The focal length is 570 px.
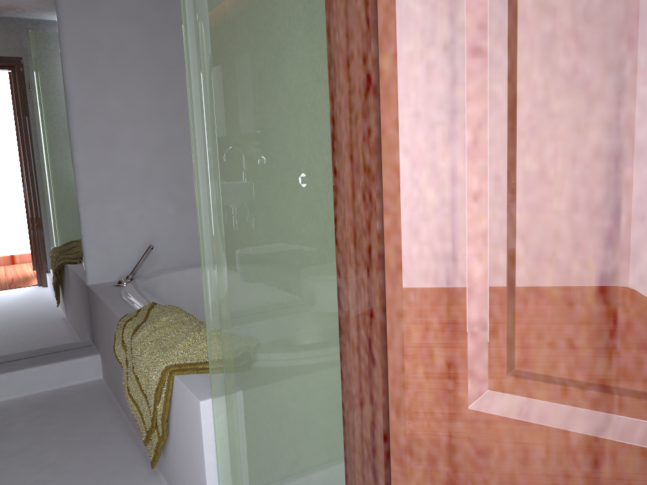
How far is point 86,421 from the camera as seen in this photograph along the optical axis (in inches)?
95.2

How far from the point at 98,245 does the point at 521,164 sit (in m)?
2.85

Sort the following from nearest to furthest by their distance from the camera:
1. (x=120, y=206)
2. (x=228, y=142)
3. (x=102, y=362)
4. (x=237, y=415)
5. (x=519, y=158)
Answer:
(x=519, y=158), (x=228, y=142), (x=237, y=415), (x=102, y=362), (x=120, y=206)

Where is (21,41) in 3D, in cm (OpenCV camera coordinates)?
(-142, -95, 270)

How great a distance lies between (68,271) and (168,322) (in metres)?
1.17

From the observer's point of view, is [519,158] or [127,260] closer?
[519,158]

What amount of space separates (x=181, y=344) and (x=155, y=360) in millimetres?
91

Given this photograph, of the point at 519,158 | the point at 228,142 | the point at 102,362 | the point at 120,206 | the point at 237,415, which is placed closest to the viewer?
the point at 519,158

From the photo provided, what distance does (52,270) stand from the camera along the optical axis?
9.44 ft

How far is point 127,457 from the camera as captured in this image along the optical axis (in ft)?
6.92

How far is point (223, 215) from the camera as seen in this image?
1.35 meters

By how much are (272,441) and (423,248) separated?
2.82ft

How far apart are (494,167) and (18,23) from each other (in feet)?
9.39

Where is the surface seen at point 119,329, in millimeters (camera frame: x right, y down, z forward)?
(-776, 330, 2179)

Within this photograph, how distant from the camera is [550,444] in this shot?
51cm

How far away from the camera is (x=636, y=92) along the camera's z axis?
43cm

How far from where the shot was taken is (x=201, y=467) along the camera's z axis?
1543 millimetres

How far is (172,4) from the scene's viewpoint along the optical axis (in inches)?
120

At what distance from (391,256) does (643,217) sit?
0.22 metres

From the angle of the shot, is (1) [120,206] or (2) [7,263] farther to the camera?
(1) [120,206]

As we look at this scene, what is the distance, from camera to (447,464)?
1.86ft

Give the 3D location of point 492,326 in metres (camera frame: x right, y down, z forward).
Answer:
(0.16, 0.08, 0.53)

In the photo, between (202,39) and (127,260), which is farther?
(127,260)
